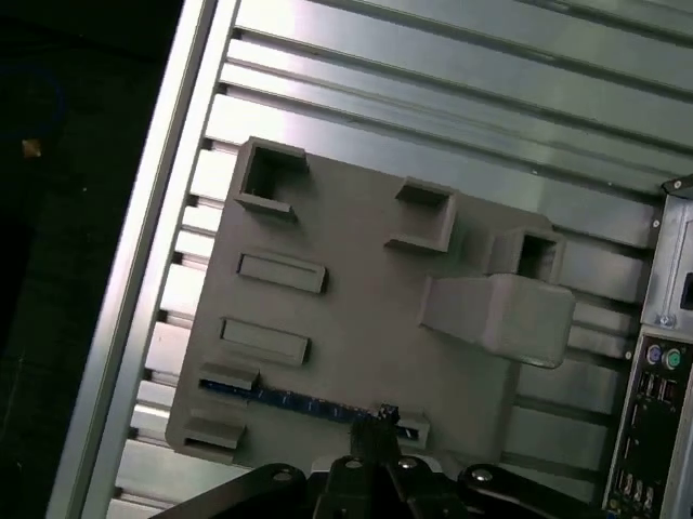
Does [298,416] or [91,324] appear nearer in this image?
[298,416]

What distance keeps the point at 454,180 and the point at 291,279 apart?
5.09 inches

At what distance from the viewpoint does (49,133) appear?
1.079 metres

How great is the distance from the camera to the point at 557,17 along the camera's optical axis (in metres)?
0.301

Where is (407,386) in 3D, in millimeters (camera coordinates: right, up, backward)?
(41, -80, -282)

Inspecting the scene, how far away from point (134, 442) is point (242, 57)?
269mm

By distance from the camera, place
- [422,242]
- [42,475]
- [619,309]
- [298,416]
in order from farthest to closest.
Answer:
[42,475] → [619,309] → [298,416] → [422,242]

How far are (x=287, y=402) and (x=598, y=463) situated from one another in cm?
21.7

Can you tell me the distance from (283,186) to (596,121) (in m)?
0.224

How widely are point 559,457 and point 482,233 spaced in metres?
0.163

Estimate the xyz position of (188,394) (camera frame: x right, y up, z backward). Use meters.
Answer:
(-0.101, -0.083, -0.277)

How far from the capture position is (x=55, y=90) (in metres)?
1.084

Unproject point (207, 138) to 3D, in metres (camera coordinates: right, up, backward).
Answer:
(-0.093, 0.086, -0.290)

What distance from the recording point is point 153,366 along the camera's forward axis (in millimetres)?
282

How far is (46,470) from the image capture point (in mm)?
1051

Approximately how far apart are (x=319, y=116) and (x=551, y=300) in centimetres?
20.6

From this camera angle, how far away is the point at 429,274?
284 millimetres

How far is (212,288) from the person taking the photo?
27.9 centimetres

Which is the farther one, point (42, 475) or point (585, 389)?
point (42, 475)

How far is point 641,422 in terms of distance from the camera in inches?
10.45

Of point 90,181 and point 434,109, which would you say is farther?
point 90,181

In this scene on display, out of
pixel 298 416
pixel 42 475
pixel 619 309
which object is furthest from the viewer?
pixel 42 475

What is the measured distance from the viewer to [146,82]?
1.089 meters
